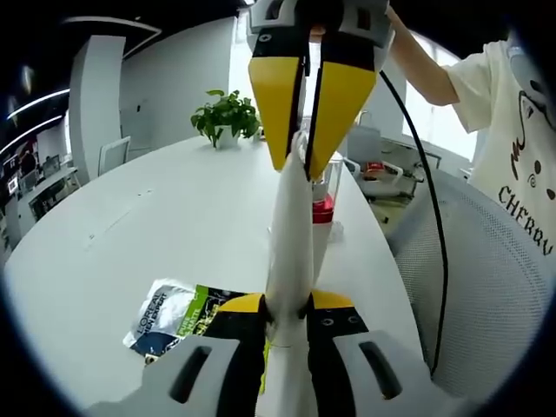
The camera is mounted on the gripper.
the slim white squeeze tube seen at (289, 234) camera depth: 68 millimeters
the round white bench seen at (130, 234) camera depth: 263 millimeters
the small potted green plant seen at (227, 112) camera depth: 790 millimeters
